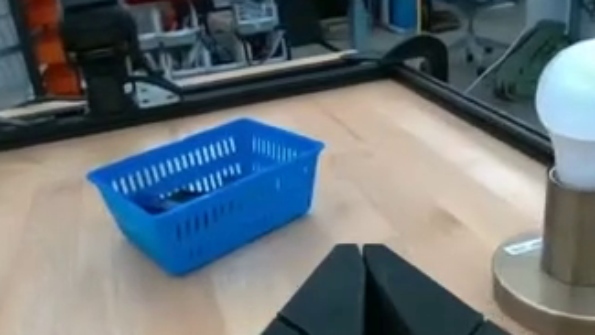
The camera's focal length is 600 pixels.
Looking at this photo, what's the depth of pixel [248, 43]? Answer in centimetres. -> 223 centimetres
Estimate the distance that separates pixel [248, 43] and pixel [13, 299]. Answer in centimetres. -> 191 centimetres
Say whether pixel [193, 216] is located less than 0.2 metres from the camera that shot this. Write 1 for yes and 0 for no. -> 0
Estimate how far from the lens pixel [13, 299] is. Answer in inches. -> 16 inches
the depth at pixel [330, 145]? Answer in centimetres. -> 60 centimetres
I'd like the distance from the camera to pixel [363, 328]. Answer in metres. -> 0.08 metres
